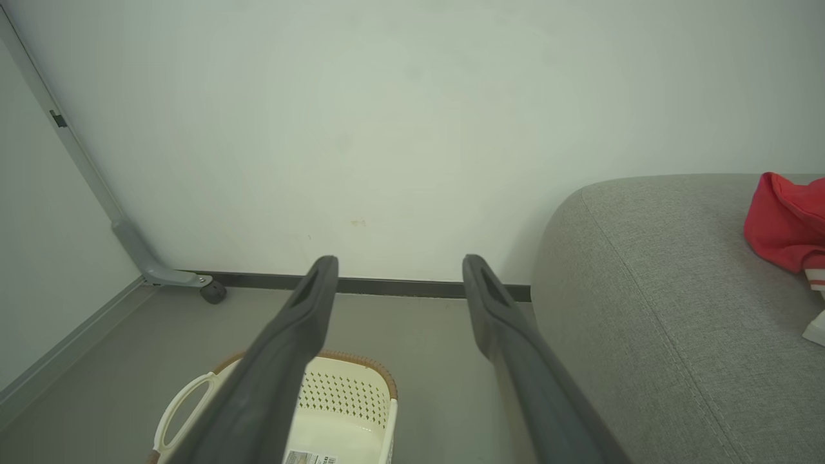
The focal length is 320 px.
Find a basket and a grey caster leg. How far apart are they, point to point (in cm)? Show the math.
Basket: pixel (342, 429), depth ≈ 52.2 cm
Grey caster leg: pixel (162, 276), depth ≈ 81.7 cm
Gap in the image plane ≈ 58.9 cm
Depth gap = 81.7 - 52.2 = 29.5 cm
Total distance = √(gap in the image plane² + depth gap²) = √(58.9² + 29.5²) = 65.9 cm
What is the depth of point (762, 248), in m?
0.258
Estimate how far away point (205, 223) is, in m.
0.761
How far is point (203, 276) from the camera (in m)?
0.828
